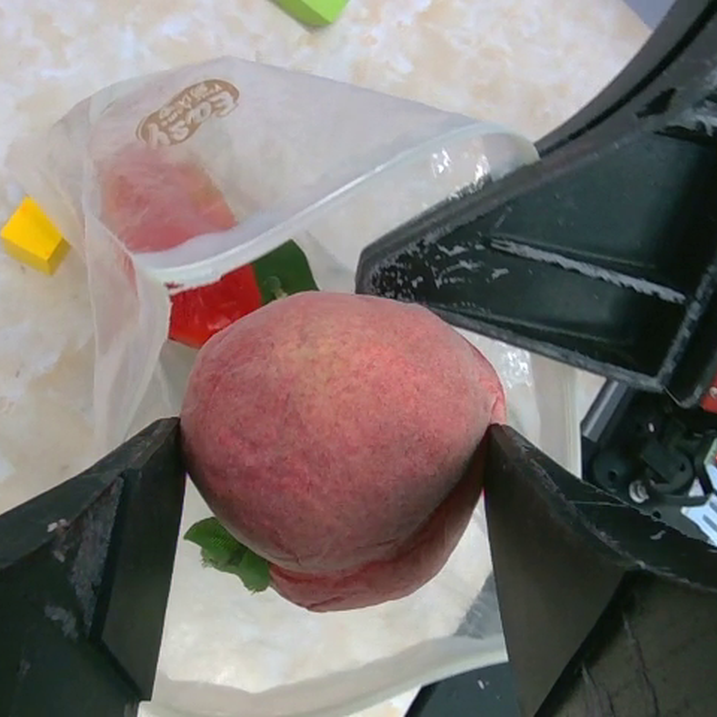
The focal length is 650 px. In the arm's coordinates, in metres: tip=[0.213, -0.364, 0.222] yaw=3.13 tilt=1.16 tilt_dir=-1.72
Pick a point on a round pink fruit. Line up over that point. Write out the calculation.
Round pink fruit: pixel (342, 396)
Where the gripper would land: (331, 442)
Error right in the picture: about -0.006 m
Error up in the picture: about 0.005 m
Picture right, in the arm's axes = (cos(yaw), sin(yaw)) = (cos(3.13), sin(3.13)) = (-1.000, 0.012)
Picture up, in the arm's axes = (-sin(yaw), cos(yaw)) = (-0.012, -1.000)
Move = error right * picture right + error up * picture up = -0.006 * (-1.000, 0.012) + 0.005 * (-0.012, -1.000) = (0.006, -0.005) m
Target = tip + move = (0.213, -0.364) + (0.006, -0.005) = (0.219, -0.369) m
Distance to move = sqrt(0.006^2 + (-0.005)^2) = 0.008 m
Lined up before the move (within 0.02 m)? 0.008 < 0.02, so yes
